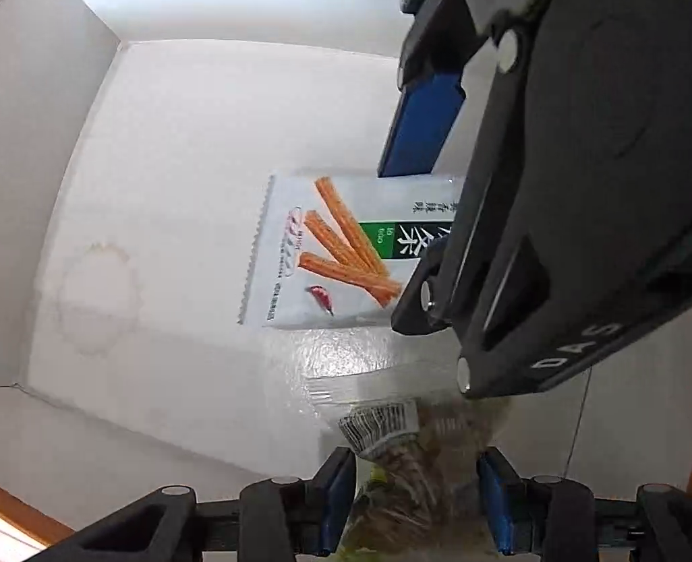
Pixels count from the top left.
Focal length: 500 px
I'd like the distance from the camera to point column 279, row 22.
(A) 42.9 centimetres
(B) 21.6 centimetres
(B)
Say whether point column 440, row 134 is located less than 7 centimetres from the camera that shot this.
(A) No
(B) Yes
(A)
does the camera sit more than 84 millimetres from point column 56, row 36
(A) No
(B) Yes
(B)
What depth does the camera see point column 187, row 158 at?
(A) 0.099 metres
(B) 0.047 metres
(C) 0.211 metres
(C)
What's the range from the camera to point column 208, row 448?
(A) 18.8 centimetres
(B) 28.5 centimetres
(A)
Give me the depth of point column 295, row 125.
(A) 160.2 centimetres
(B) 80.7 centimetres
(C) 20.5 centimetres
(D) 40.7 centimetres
(C)
